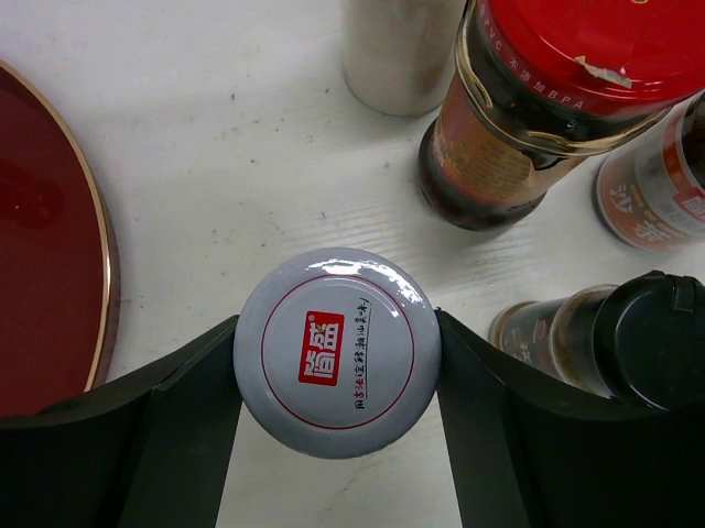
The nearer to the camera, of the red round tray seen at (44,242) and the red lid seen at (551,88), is the red lid.
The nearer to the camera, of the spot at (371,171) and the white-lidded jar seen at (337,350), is the white-lidded jar seen at (337,350).
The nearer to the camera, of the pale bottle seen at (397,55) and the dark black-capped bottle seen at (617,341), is the dark black-capped bottle.
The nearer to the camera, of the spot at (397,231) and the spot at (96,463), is the spot at (96,463).
